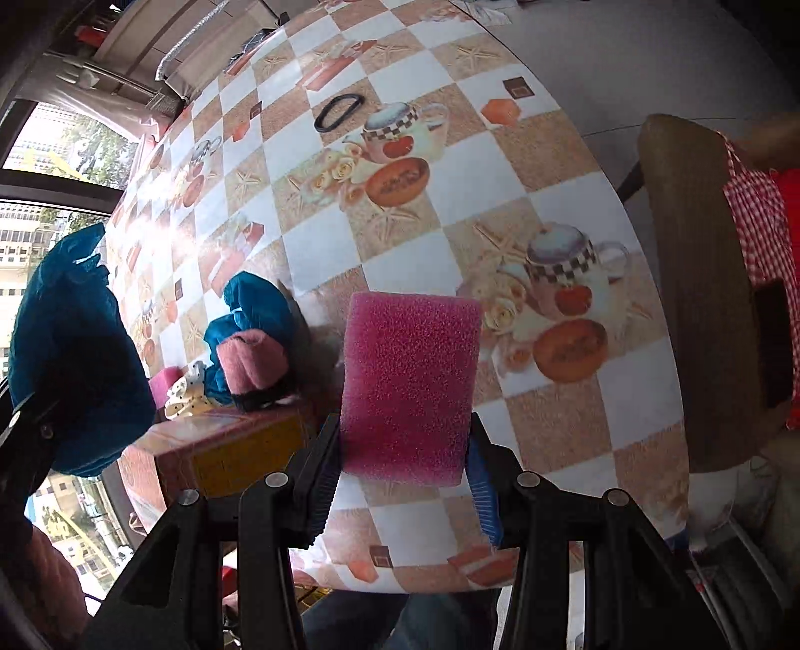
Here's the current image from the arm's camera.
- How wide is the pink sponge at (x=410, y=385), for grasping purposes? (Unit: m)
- Somewhere near 0.045 meters.
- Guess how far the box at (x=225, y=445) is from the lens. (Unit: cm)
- Looks like 15.6 centimeters.
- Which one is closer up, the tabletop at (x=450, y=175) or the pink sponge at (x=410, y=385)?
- I'd say the pink sponge.
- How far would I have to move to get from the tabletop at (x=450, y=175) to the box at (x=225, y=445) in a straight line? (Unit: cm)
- I get 23.7 centimeters.
